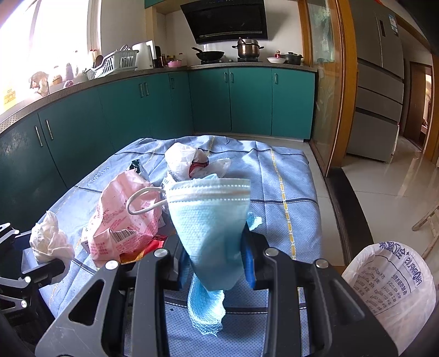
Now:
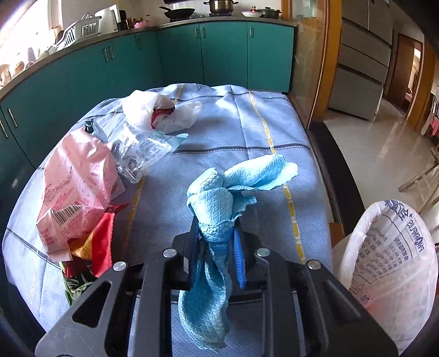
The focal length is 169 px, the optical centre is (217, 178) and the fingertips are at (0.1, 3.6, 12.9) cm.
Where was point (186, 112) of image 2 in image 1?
[218, 166]
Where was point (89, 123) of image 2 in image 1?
[135, 163]
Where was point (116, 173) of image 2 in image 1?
[161, 211]
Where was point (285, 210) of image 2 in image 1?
[288, 250]
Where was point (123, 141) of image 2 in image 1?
[166, 186]
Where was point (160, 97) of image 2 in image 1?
[197, 151]
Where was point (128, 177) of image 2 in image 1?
[169, 215]
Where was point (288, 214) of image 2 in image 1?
[289, 254]
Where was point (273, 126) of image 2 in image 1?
[287, 182]
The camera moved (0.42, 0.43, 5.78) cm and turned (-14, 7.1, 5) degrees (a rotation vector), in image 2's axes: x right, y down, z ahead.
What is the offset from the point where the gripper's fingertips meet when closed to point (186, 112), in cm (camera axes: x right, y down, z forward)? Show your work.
Match in image 1: (218, 166)
Lens distortion: too large to triangulate
Estimated depth: about 23.3 cm
Right of the camera: about -4.5 cm
Down from the camera: about -9.7 cm
From the fingertips = (right, down, depth) - fingertips = (-4.5, -9.7, 23.3) - (0.1, 3.6, 12.9) = (-4.6, -13.3, 10.4) cm
Would closing now pinch that exact spot? no
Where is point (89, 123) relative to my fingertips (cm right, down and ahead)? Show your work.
Match in image 1: (135, 163)
Lens distortion: too large to triangulate
Estimated depth: about 18.4 cm
Right of the camera: about -18.7 cm
Down from the camera: about -7.9 cm
From the fingertips = (right, down, depth) - fingertips = (-18.7, -7.9, 18.4) - (0.1, 3.6, 12.9) = (-18.8, -11.5, 5.5) cm
Would closing now pinch that exact spot? no
